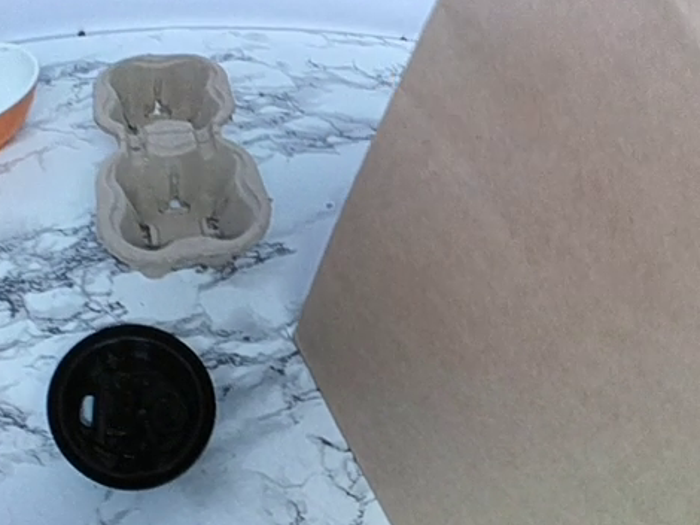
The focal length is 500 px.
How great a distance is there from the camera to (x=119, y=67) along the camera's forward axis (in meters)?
0.356

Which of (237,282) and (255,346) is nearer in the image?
(255,346)

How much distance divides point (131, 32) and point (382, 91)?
0.279 m

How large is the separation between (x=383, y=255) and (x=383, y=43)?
1.542ft

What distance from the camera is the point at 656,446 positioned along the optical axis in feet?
0.367

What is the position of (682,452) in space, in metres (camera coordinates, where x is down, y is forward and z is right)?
(0.048, 0.104, 0.087)

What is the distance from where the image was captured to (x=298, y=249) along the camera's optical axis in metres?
0.353

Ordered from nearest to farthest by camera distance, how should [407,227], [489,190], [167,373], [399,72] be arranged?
[489,190] < [407,227] < [167,373] < [399,72]

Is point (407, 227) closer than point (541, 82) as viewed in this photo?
No

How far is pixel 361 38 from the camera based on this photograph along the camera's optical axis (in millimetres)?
583

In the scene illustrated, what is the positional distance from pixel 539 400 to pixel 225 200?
0.793ft

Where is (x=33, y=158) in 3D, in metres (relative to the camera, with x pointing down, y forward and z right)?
(-0.085, 0.337, -0.247)

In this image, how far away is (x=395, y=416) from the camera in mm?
225

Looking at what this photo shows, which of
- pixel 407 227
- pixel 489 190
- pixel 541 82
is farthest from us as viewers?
pixel 407 227

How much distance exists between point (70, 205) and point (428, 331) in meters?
0.273

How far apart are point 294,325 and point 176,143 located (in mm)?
144

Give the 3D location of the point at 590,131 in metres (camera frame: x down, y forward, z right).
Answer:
(-0.033, 0.111, 0.058)

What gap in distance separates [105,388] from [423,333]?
0.577 ft

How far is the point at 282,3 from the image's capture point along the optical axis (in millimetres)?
553

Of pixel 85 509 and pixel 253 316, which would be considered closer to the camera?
pixel 85 509

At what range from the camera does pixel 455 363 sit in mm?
181

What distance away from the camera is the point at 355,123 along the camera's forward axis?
464mm

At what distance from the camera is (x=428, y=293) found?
18.6cm
